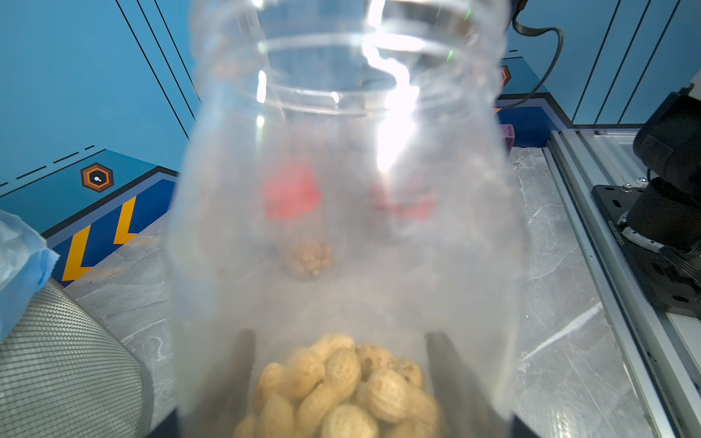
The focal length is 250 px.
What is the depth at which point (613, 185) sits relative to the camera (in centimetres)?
38.2

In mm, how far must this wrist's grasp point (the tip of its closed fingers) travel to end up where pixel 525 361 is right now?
226

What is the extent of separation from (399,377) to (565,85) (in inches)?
25.58

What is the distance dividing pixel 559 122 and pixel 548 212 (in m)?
0.287

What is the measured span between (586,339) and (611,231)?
6.78 inches

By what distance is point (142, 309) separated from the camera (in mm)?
335

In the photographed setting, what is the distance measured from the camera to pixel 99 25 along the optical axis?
1.363 feet

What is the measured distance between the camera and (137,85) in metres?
0.476

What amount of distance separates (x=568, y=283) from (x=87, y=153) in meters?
0.725

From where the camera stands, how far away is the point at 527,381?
0.215 meters

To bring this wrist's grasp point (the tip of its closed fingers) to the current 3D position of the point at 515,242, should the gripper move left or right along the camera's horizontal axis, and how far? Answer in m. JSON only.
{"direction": "right", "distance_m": 0.229}

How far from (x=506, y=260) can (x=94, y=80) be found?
69.2cm

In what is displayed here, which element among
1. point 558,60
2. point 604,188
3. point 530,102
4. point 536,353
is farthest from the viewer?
point 530,102

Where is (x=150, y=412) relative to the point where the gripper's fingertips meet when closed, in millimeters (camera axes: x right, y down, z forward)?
(-180, 123, 134)

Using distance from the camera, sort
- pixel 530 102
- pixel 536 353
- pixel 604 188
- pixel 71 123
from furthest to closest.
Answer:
pixel 530 102, pixel 71 123, pixel 604 188, pixel 536 353

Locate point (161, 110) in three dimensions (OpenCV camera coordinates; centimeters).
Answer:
(-38.6, -20.8, 52.0)

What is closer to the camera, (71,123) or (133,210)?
(71,123)

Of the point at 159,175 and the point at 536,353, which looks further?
the point at 159,175

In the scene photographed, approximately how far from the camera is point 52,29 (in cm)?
36.8

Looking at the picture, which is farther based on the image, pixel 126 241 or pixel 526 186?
pixel 126 241

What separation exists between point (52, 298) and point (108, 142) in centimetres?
37.9

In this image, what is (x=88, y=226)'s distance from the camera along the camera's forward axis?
1.391 feet

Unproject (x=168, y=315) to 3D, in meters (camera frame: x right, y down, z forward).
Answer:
(-0.229, 0.124, 0.322)

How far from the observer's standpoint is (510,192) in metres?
0.395

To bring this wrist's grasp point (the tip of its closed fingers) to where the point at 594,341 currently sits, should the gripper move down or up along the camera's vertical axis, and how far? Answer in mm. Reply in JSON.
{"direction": "down", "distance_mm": 61}

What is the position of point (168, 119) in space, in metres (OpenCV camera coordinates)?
(-0.381, -0.195, 0.537)

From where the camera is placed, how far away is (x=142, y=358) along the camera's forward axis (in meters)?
0.279
